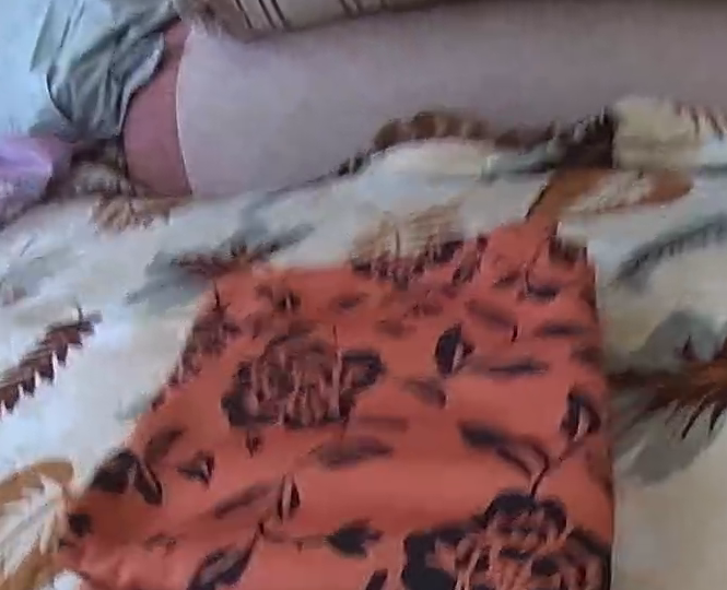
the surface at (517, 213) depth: 0.555 m.
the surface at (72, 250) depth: 0.679 m.
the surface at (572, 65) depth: 0.635 m.
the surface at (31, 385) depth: 0.475 m.
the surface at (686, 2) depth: 0.615 m.
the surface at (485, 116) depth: 0.654 m.
